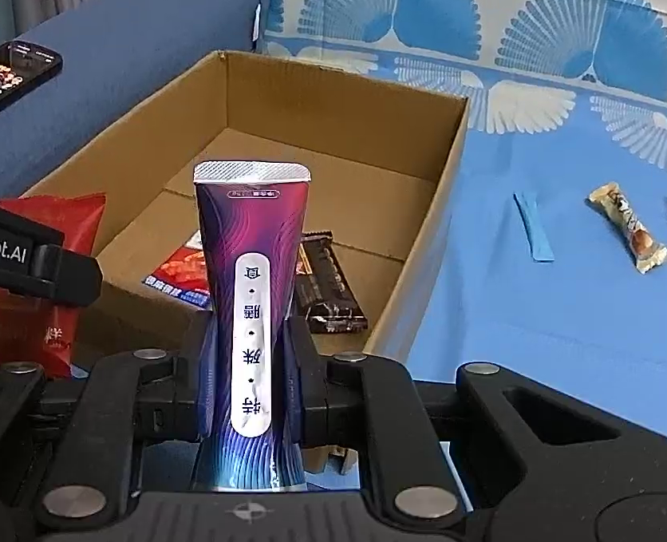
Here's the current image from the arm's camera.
Which of these two is further from the camera: the surface at (290, 29), the surface at (171, 53)? surface at (290, 29)
The surface at (272, 156) is how far from the surface at (92, 87) in inches? Digits only. 8.1
Between the surface at (28, 383) and the surface at (272, 156), how much farther out is the latter in inches? Digits only. 21.6
Is the surface at (467, 280) or the surface at (247, 31) the nearer one? surface at (467, 280)
Between the surface at (467, 280) and the surface at (171, 53), how far is it in inches? Digits only. 16.0
How far do you reckon the surface at (290, 29) is from the surface at (28, 383) in inches? Digits only. 33.3
